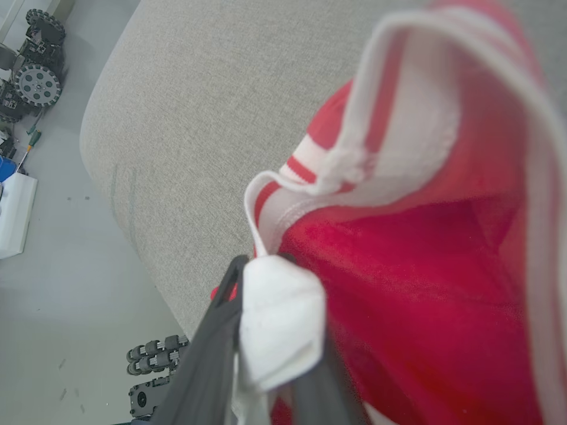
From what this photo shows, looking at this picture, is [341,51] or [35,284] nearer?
[341,51]

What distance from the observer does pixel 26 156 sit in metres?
1.296

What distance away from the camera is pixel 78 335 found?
81.9cm

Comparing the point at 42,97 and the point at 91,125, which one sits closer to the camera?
the point at 91,125

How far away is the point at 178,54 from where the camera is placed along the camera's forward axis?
0.277 meters

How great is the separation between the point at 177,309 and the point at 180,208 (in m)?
0.077

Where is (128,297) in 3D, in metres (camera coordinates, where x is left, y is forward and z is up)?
(0.422, 0.760, -0.233)

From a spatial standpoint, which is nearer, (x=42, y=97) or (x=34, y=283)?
(x=34, y=283)

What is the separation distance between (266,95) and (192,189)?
8.8 centimetres

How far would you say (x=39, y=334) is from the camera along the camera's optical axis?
36.08 inches

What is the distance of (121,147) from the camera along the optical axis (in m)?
0.304

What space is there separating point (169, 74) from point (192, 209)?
151mm

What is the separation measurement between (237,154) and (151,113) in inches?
5.46

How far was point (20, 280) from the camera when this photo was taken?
106.7 centimetres

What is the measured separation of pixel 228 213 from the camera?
0.639ft

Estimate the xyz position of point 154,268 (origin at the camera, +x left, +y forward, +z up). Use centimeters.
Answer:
(10.9, 23.7, -4.7)

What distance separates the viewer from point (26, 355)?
3.053 ft

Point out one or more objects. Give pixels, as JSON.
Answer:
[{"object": "garment", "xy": [442, 266]}]
